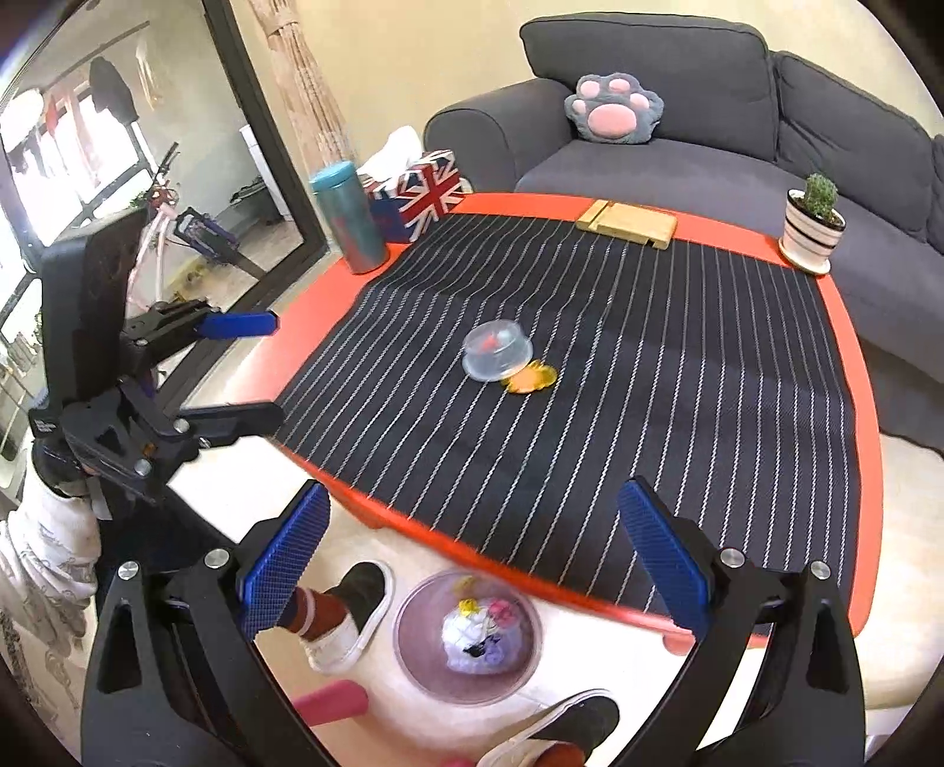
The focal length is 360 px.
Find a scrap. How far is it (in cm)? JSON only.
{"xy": [531, 378], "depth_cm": 29.2}
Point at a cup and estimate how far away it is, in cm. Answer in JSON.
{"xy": [497, 350], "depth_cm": 28.7}
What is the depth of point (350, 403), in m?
0.333
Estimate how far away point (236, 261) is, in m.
1.417
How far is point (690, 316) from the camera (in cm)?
30.9
